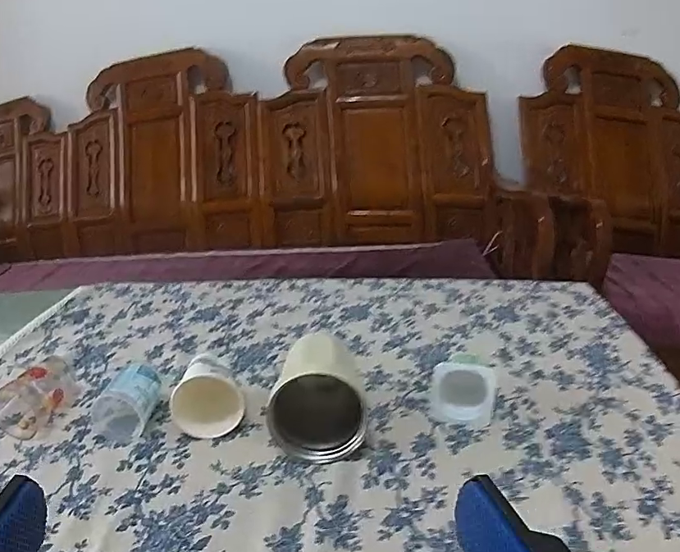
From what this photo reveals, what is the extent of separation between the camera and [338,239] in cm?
153.3

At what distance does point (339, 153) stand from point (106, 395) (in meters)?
1.200

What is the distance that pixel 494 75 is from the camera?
147.8 cm

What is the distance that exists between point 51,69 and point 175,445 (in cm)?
172.6

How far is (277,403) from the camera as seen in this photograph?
16.94 inches

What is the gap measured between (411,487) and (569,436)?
0.605 ft

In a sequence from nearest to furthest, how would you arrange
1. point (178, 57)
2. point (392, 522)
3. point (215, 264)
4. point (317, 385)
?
point (392, 522)
point (317, 385)
point (215, 264)
point (178, 57)

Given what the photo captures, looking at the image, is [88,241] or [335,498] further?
[88,241]

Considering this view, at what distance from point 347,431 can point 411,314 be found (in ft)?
1.064

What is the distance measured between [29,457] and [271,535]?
283 mm

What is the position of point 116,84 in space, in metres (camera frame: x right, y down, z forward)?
(-0.737, -0.691, 1.544)

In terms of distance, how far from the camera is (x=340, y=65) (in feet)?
4.855

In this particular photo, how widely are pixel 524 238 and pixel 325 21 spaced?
93.8 cm

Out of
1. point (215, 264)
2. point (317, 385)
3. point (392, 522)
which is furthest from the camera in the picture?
point (215, 264)

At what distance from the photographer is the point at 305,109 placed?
4.979ft

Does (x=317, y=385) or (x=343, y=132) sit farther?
(x=343, y=132)

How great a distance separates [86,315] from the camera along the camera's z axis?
0.783 metres

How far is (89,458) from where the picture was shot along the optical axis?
435 millimetres

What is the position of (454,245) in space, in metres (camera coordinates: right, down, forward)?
(0.335, -0.092, 1.445)

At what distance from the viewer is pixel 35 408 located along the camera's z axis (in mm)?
470

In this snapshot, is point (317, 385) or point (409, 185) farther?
point (409, 185)

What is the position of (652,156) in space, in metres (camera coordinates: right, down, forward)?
(1.041, -0.418, 1.403)

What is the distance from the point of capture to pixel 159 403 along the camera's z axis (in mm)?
531
